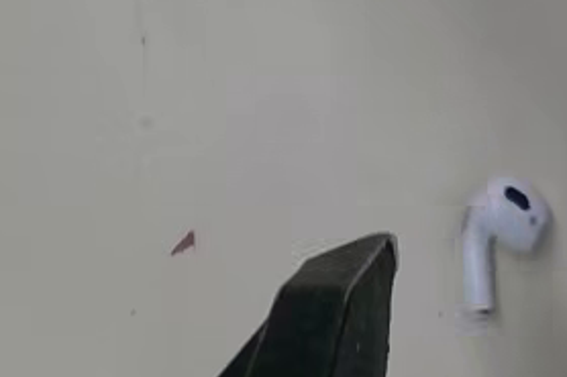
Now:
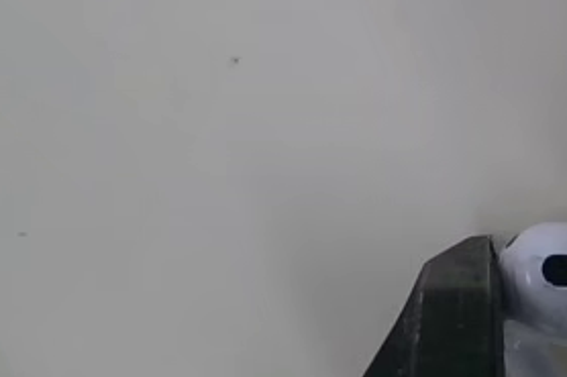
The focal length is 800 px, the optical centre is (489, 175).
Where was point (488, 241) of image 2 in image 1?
on the gripper
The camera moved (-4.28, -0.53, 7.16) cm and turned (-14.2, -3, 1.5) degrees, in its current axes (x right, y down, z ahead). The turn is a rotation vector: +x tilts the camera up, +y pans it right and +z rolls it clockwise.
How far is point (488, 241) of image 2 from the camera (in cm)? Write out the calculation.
Match in image 1: it moves with the camera, so can't triangulate
Depth ≈ 9.7 cm
